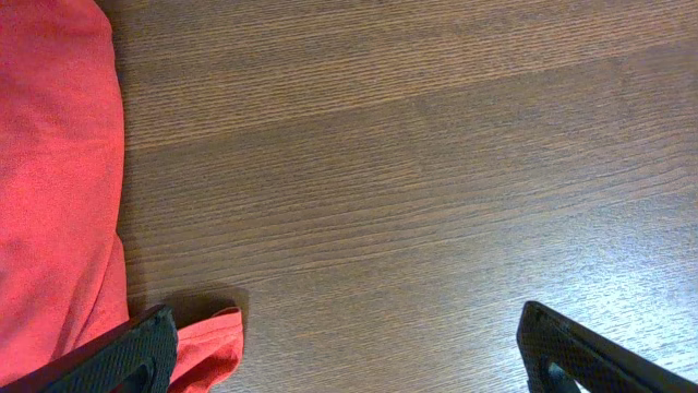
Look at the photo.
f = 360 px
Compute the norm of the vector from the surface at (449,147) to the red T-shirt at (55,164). A string stretched from the surface at (449,147) to the red T-shirt at (55,164) would measure 10.0 inches.
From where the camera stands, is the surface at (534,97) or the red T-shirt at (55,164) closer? Between the surface at (534,97) and the red T-shirt at (55,164), the one closer to the camera is the red T-shirt at (55,164).
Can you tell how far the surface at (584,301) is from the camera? The surface at (584,301) appears at a camera distance of 10.3 inches.
